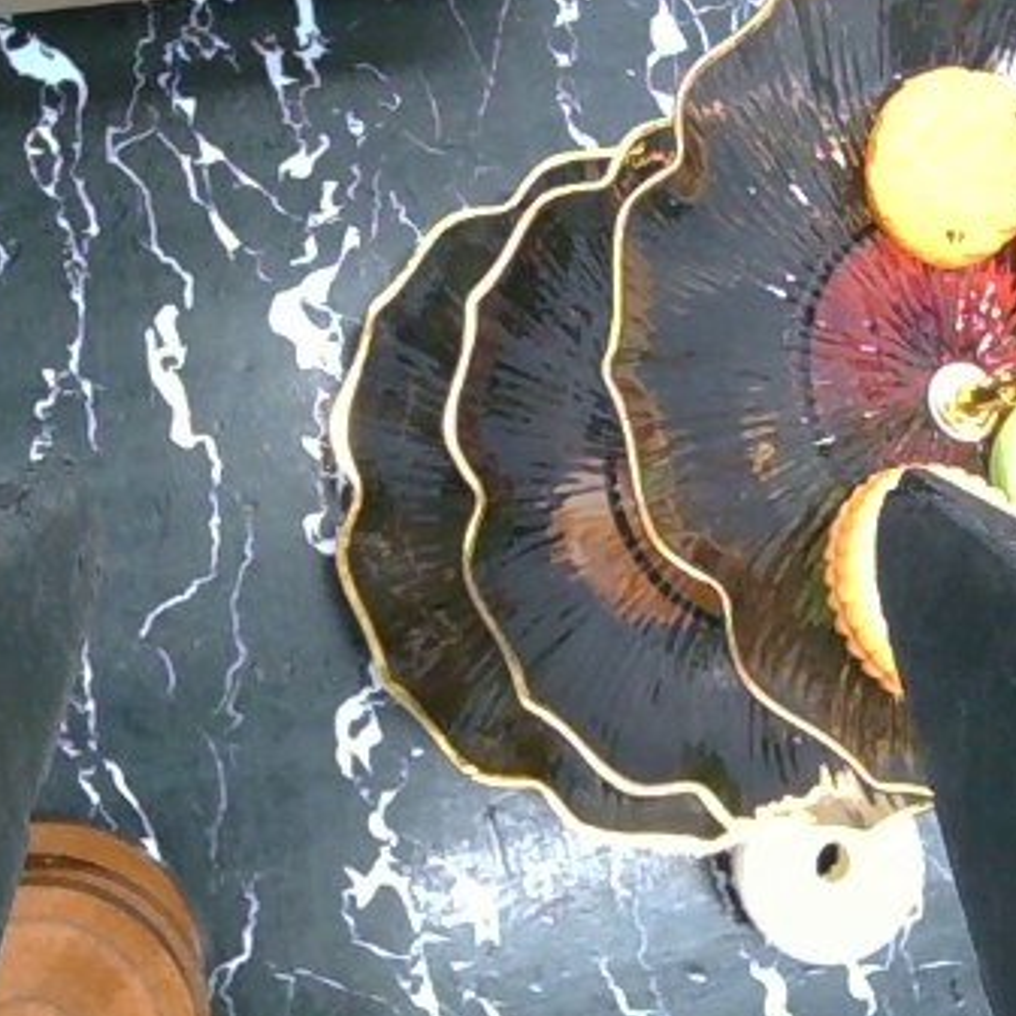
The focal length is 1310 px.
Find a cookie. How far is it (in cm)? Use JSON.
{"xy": [957, 152], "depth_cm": 27.2}
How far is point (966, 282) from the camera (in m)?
0.276
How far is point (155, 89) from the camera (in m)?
0.497
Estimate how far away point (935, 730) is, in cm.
12.9
